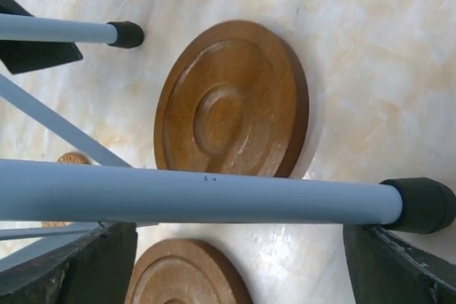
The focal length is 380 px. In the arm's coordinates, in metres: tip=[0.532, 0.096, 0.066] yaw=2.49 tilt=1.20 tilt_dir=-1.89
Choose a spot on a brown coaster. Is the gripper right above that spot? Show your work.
Brown coaster: at (232, 112)
Where the gripper would land: (239, 221)
Error right in the picture ≈ -0.035 m
Error up in the picture ≈ 0.062 m
Picture right, in the arm's axes = (cos(yaw), sin(yaw)) = (cos(2.49), sin(2.49)) = (-0.795, 0.606)
Picture up, in the arm's axes = (-sin(yaw), cos(yaw)) = (-0.606, -0.795)
Move = error right · picture right + error up · picture up = -0.035 · (-0.795, 0.606) + 0.062 · (-0.606, -0.795) = (-0.010, -0.071) m
New position = tip + move = (0.532, 0.096) + (-0.010, -0.071) = (0.522, 0.025) m
Length of the move = √((-0.010)² + (-0.071)²) = 0.072 m
Lined up (within 0.02 m)? 0.072 ≥ 0.02, so no
